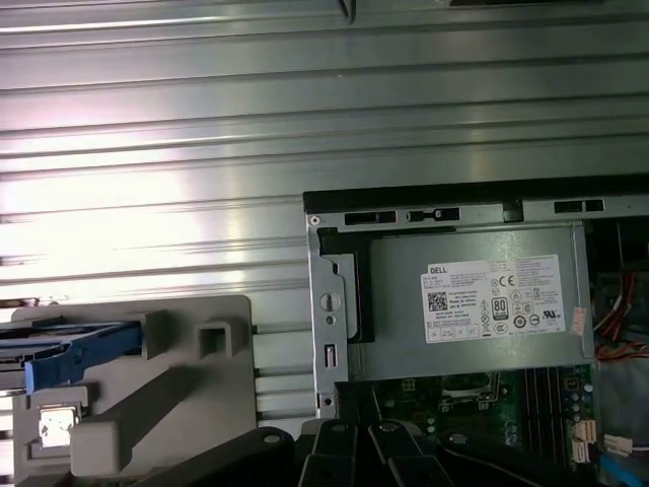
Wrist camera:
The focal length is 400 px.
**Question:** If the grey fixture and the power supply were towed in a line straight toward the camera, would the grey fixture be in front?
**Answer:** no

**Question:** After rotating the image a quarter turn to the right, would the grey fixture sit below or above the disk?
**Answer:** below

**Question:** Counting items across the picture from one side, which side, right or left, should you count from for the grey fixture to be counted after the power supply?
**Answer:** right

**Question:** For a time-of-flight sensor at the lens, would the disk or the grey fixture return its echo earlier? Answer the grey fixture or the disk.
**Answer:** the disk

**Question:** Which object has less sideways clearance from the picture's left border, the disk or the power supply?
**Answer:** the disk

